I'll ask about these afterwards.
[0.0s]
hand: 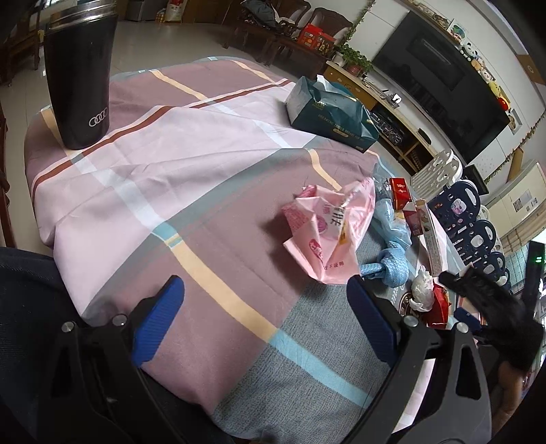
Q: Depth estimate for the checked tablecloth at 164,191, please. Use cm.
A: It's about 15.8 centimetres away.
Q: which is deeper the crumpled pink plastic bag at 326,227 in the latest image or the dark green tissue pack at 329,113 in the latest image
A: The dark green tissue pack sits farther back.
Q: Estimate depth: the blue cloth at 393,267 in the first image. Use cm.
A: 18.8 centimetres from the camera.
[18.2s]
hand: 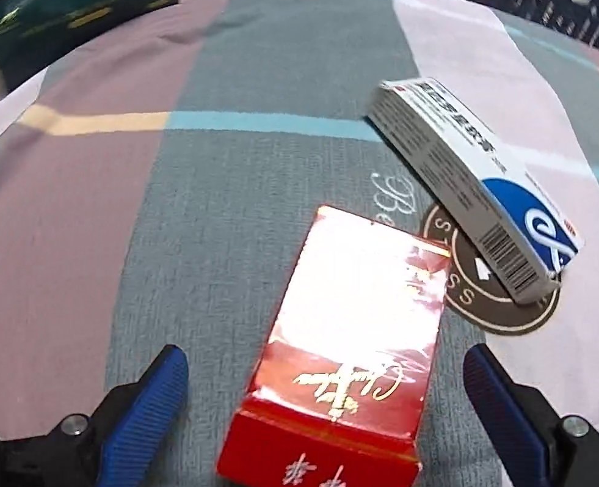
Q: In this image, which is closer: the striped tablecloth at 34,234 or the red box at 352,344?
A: Should be the red box.
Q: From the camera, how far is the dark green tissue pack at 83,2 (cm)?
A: 19.6 centimetres or so.
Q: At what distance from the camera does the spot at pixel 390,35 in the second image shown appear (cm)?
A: Roughly 26.2 centimetres.
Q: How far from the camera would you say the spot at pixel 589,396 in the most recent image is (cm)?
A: Its depth is about 12.8 centimetres.
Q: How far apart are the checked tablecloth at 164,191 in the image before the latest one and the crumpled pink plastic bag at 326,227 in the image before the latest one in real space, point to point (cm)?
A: Roughly 13.8 centimetres.
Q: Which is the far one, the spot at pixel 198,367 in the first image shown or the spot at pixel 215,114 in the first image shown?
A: Farther: the spot at pixel 215,114 in the first image shown
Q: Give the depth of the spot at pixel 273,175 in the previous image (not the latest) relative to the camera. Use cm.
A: It's 23.1 centimetres away.
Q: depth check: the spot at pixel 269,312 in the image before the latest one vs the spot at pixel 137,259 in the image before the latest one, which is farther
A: I think the spot at pixel 269,312 in the image before the latest one.
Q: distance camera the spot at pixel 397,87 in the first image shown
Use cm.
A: I'd say 166.4 centimetres.
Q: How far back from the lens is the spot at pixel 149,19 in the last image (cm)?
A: 23.7 centimetres.
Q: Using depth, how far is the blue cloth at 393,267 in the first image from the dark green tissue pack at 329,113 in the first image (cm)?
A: ~23.9 centimetres
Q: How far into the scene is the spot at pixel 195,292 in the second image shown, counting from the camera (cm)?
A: Maybe 14.5 centimetres.
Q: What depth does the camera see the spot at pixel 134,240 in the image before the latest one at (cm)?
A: About 13.4 centimetres.
